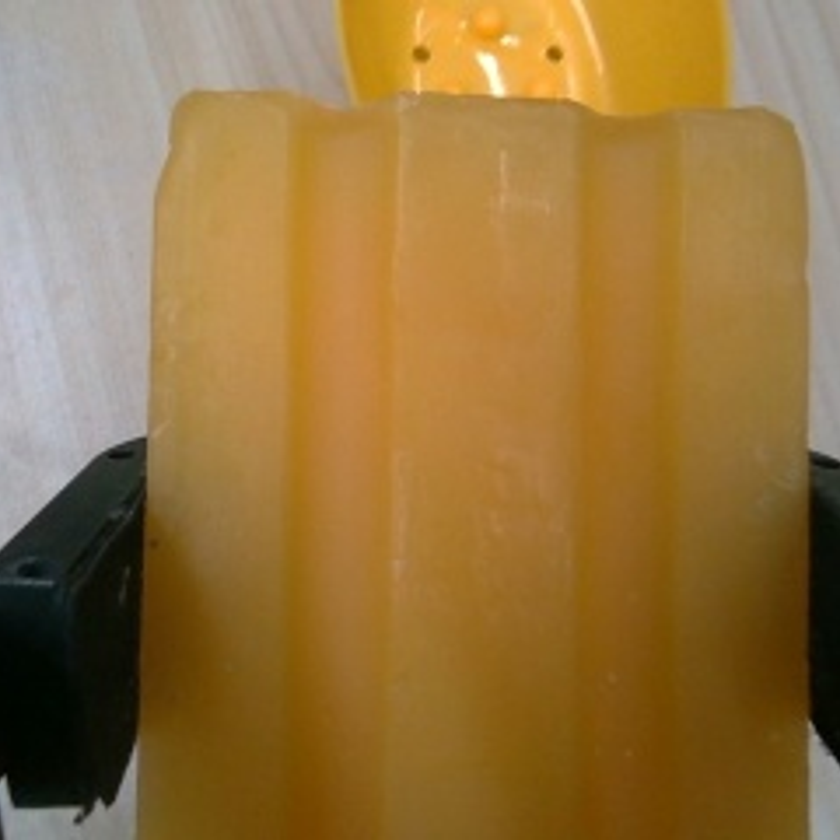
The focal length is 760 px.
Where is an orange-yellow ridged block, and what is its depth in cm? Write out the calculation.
Pixel: (474, 586)
Opposite edges: (152, 467), (806, 467)
Size in the image = 806 - 152 = 654 px
Physical size ~ 6.3 cm
Distance = focal length * physical size / size in the image = 760 * 6.3 / 654 = 7.3 cm
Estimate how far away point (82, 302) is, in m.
0.190
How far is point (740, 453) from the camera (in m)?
0.073
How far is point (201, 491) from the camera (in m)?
0.073
